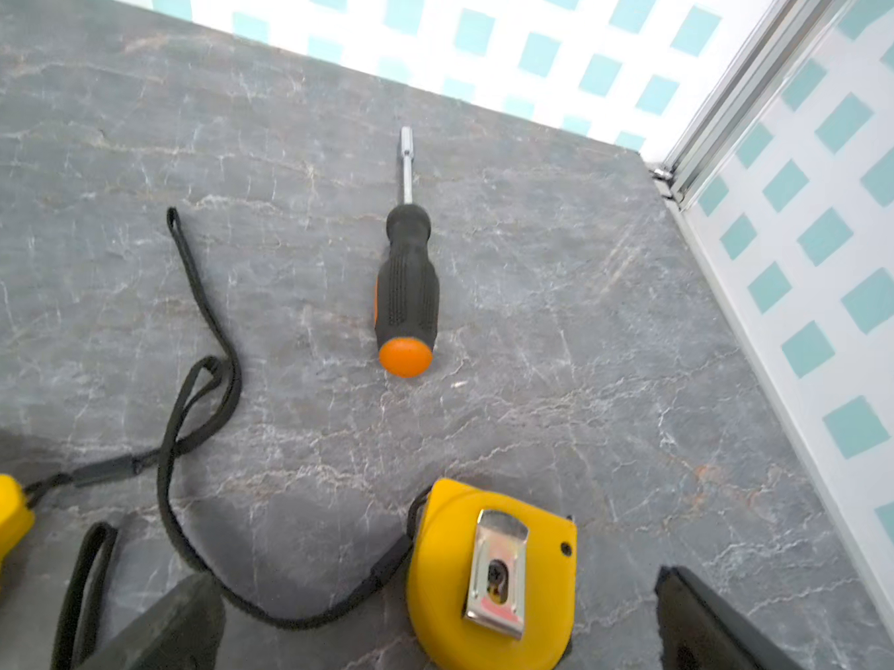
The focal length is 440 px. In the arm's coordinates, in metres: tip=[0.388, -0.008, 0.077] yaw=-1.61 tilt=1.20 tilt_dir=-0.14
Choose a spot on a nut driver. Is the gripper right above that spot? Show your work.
Nut driver: at (406, 293)
Spot straight below the gripper: (385, 661)
Gap right in the picture ≈ -0.008 m, after correcting for the viewing angle (in raw pixels, the point is right of the landing spot)
Gap up in the picture ≈ 0.121 m
Picture right, in the arm's axes = (cos(yaw), sin(yaw)) = (cos(-1.61), sin(-1.61)) = (-0.039, -0.999)
Picture up, in the arm's axes = (-sin(yaw), cos(yaw)) = (0.999, -0.039)
Move = gap right * picture right + gap up * picture up = -0.008 * (-0.039, -0.999) + 0.121 * (0.999, -0.039) = (0.121, 0.003) m
Target = tip + move = (0.388, -0.008) + (0.121, 0.003) = (0.509, -0.005) m
Distance to move = sqrt(0.121^2 + 0.003^2) = 0.121 m
Lined up (within 0.02 m)? 0.121 >= 0.02, so no
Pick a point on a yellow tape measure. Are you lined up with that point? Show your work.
Yellow tape measure: at (543, 589)
Spot straight below the gripper: (385, 661)
Gap right in the picture ≈ 0.046 m
Gap up in the picture ≈ 0.018 m
Picture right, in the arm's axes = (cos(yaw), sin(yaw)) = (cos(-1.61), sin(-1.61)) = (-0.039, -0.999)
Picture up, in the arm's axes = (-sin(yaw), cos(yaw)) = (0.999, -0.039)
Move = gap right * picture right + gap up * picture up = 0.046 * (-0.039, -0.999) + 0.018 * (0.999, -0.039) = (0.016, -0.047) m
Target = tip + move = (0.388, -0.008) + (0.016, -0.047) = (0.404, -0.055) m
Distance to move = sqrt(0.016^2 + (-0.047)^2) = 0.050 m
Lined up (within 0.02 m)? 0.050 >= 0.02, so no
